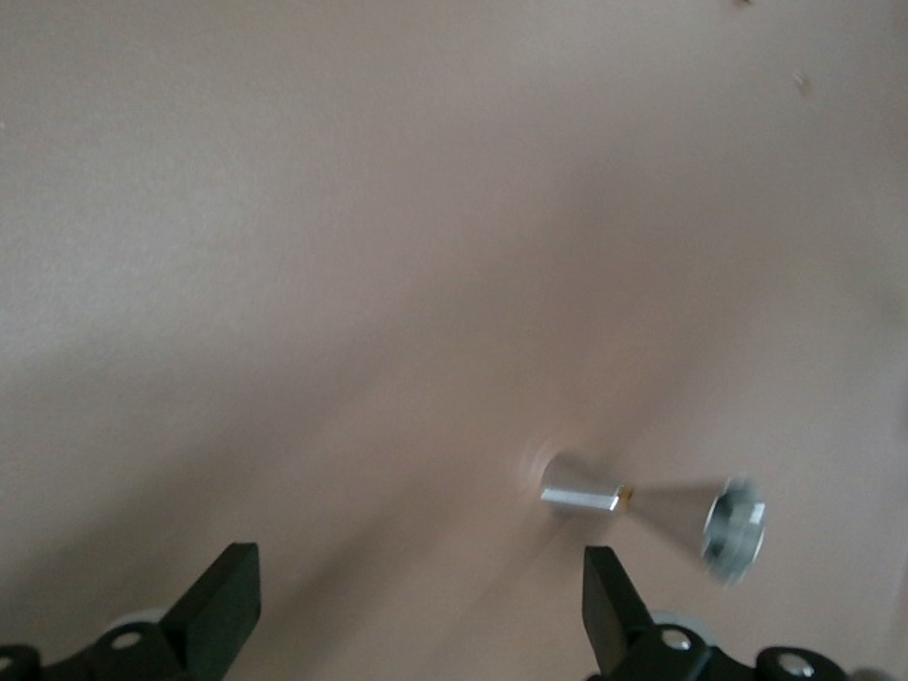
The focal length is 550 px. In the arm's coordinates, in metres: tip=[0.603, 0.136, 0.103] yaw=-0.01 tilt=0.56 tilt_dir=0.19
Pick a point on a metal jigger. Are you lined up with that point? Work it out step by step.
Metal jigger: at (651, 508)
Where the gripper would land: (315, 485)
Offset right in the picture ≈ 0.156 m
Offset up in the picture ≈ -0.021 m
Picture right, in the arm's axes = (cos(yaw), sin(yaw)) = (cos(-0.01), sin(-0.01)) = (1.000, -0.010)
Picture up, in the arm's axes = (-sin(yaw), cos(yaw)) = (0.010, 1.000)
Move = offset right × picture right + offset up × picture up = 0.156 × (1.000, -0.010) + (-0.021) × (0.010, 1.000) = (0.156, -0.023) m
Target = tip + move = (0.603, 0.136) + (0.156, -0.023) = (0.759, 0.113) m
Distance to move = √(0.156² + (-0.023)²) = 0.158 m
Lined up (within 0.02 m)? 0.158 ≥ 0.02, so no
